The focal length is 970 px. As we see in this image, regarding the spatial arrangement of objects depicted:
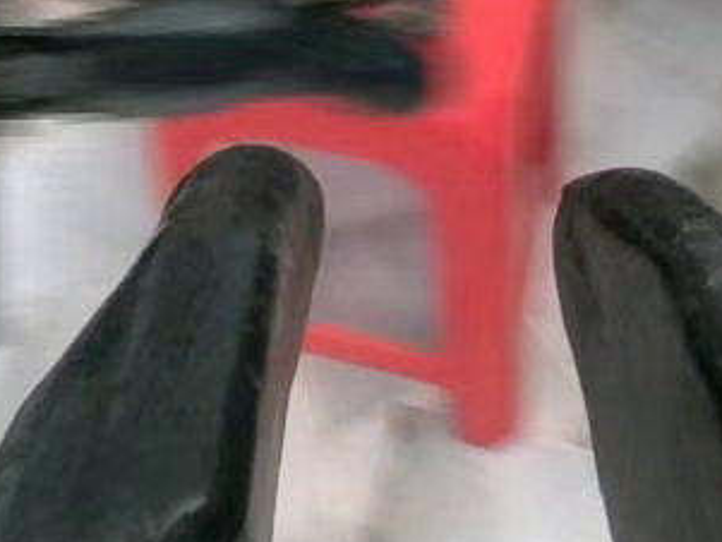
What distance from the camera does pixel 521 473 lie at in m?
0.928

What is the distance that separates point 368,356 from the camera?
34.31 inches

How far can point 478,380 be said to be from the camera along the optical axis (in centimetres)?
84.6

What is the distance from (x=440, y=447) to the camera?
94.6 cm

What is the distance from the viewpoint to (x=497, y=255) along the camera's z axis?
720 mm

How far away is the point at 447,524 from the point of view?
912mm

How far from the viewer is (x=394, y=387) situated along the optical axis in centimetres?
97.6
